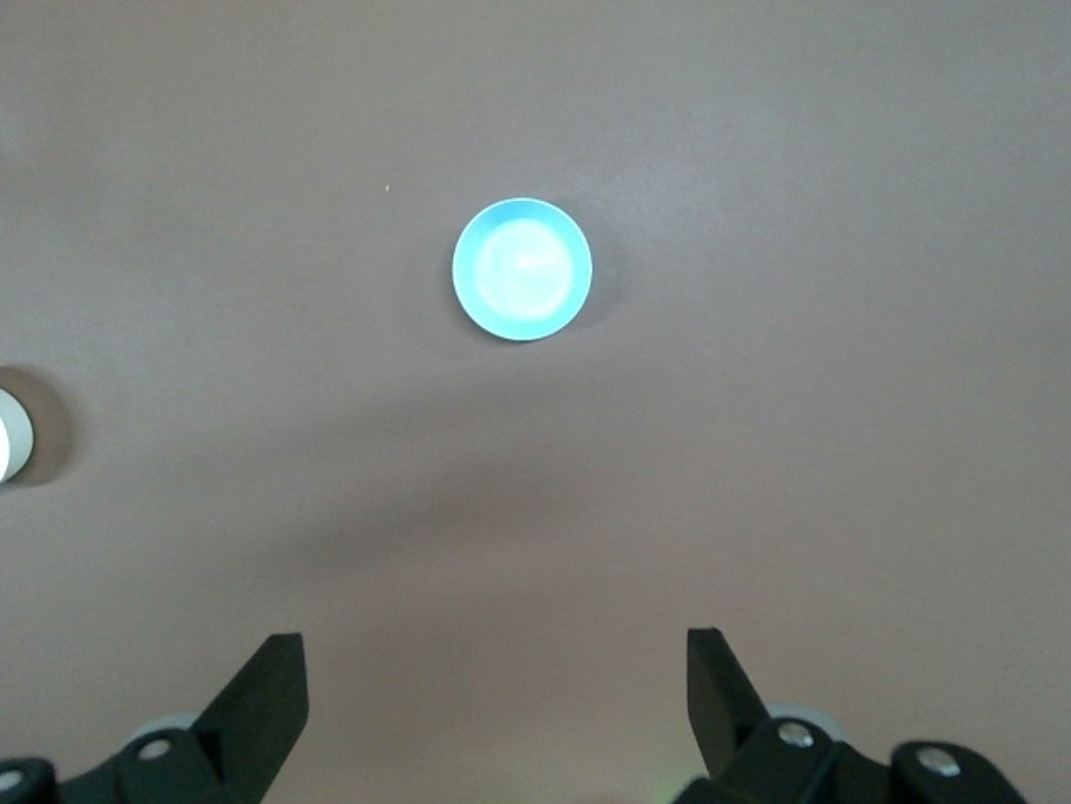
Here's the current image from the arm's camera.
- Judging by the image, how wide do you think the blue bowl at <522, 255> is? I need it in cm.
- approx. 12.2 centimetres
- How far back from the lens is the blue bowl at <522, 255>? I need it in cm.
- approx. 59.1 centimetres
